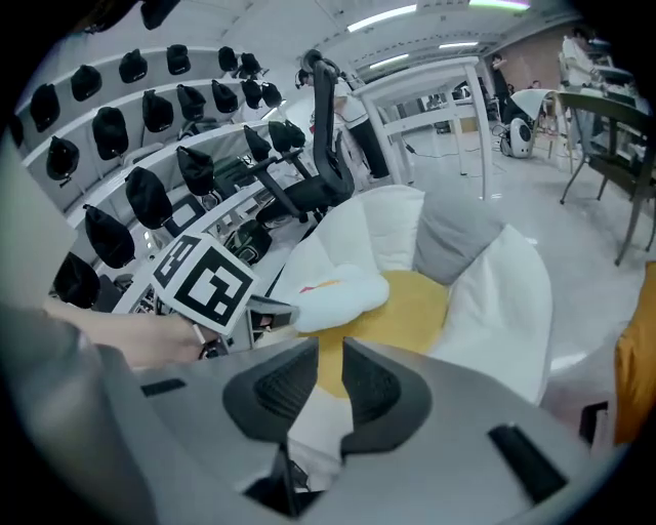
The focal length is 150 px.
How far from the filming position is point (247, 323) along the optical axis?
0.446ft

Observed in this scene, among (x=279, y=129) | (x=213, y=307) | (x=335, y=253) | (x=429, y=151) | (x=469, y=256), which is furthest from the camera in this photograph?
(x=429, y=151)

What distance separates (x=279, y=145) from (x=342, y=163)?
609 mm

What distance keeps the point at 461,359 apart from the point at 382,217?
0.502 m

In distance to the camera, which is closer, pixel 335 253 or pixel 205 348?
pixel 205 348

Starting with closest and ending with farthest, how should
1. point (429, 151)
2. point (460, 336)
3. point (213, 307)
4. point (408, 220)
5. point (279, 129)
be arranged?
point (213, 307)
point (460, 336)
point (408, 220)
point (279, 129)
point (429, 151)

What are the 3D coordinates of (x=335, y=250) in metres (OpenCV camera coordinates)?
(0.014, -0.051, 0.623)

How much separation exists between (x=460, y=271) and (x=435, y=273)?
0.231 ft

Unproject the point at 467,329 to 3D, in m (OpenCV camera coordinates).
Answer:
(0.252, 0.123, 0.219)

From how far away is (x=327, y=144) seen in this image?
0.643 metres

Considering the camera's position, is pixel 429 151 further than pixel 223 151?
Yes

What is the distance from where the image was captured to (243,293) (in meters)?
0.130

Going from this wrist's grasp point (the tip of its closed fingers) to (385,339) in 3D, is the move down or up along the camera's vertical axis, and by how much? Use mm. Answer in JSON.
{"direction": "down", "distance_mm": 119}

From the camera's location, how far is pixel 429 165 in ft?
4.896

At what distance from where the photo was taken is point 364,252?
578mm

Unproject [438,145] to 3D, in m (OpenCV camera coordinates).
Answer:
(1.867, -2.085, 2.008)

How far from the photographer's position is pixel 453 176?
110.0 centimetres

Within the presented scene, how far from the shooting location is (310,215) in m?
1.144

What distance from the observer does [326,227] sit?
677mm

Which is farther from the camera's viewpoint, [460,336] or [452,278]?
[452,278]

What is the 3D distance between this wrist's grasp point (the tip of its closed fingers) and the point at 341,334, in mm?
299

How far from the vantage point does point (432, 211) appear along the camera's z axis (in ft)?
1.407

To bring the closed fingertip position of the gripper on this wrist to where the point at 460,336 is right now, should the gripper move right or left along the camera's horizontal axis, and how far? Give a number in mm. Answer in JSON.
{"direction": "right", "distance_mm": 244}

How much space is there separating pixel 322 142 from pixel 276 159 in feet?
0.745

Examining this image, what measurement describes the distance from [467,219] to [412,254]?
0.201m

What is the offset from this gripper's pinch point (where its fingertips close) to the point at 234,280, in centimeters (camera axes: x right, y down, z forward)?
(-8.0, -3.8, 1.7)

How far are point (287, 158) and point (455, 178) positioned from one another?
1.442 meters
